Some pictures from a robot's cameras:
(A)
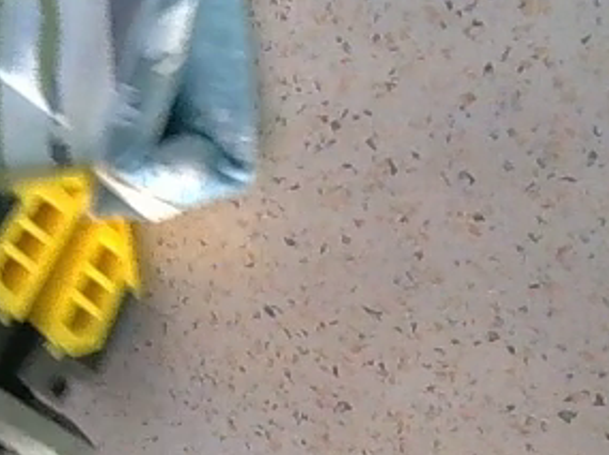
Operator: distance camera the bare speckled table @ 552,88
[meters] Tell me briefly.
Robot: It's roughly 0.199 m from the lens.
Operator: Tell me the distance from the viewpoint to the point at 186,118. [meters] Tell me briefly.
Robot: About 0.257 m.
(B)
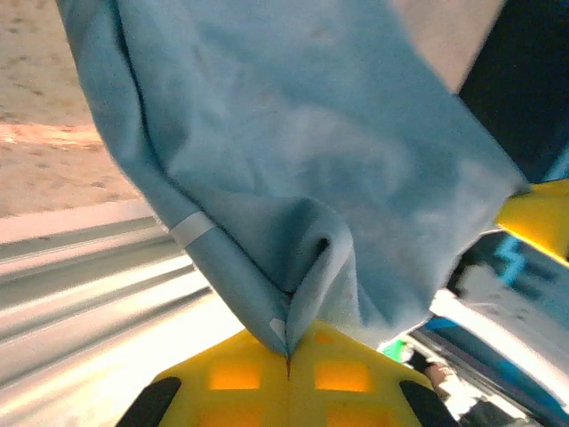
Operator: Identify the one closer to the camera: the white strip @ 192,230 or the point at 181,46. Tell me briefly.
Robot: The closer one is the white strip @ 192,230.
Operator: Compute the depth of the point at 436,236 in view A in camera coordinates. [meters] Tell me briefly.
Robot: Roughly 0.226 m.
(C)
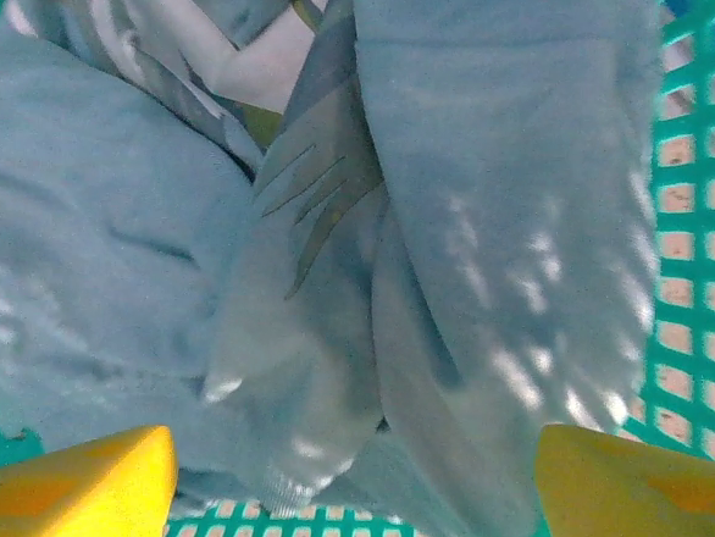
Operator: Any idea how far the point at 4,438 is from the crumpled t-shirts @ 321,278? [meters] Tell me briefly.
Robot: About 0.179 m, straight-line.
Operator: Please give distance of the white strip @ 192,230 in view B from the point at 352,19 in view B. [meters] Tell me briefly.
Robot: Looks like 0.161 m.
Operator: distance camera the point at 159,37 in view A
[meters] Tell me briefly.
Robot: Somewhere near 0.245 m.
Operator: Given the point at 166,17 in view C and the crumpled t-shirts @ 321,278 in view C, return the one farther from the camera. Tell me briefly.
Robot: The point at 166,17 in view C.
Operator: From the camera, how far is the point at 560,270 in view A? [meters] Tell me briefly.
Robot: Maybe 0.207 m.
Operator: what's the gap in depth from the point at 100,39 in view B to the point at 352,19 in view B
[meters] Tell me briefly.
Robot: Estimated 0.088 m.
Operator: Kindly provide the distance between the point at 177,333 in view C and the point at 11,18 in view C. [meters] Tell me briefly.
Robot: About 0.120 m apart.
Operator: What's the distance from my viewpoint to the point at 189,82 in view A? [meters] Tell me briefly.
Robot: Depth: 0.255 m.
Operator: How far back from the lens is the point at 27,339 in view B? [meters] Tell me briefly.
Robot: Estimated at 0.154 m.
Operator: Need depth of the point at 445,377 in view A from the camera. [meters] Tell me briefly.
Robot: Looks like 0.234 m.
